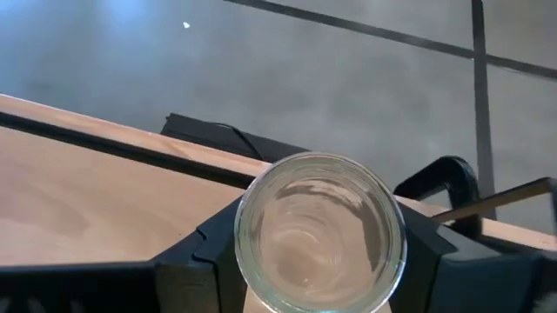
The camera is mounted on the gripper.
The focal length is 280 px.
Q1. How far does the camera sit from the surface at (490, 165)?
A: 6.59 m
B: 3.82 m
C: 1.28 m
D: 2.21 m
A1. C

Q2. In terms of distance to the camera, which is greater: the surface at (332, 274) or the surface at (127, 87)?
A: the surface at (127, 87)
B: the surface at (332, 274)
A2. A

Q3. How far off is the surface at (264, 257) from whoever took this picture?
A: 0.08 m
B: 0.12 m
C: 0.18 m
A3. A

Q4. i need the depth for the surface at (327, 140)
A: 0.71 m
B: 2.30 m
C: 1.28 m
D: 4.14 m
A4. C

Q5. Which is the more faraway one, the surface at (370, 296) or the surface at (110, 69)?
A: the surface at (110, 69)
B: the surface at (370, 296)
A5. A

